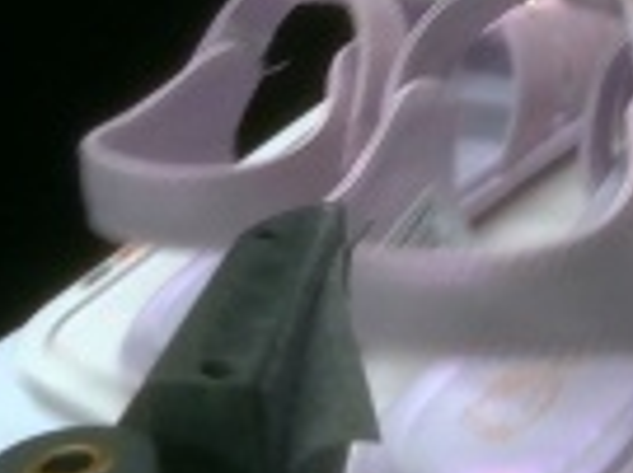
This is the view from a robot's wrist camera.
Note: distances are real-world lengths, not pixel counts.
Euclidean distance the spot at pixel (147,414) to the spot at pixel (264,259): 2.2 centimetres
estimated depth of the spot at pixel (429,166): 21.8 centimetres
Distance (the spot at pixel (194,465), the spot at pixel (377,170)): 13.7 centimetres
the spot at pixel (194,465) depth from viewpoint: 7.5 centimetres
depth of the spot at pixel (508,105): 26.1 centimetres
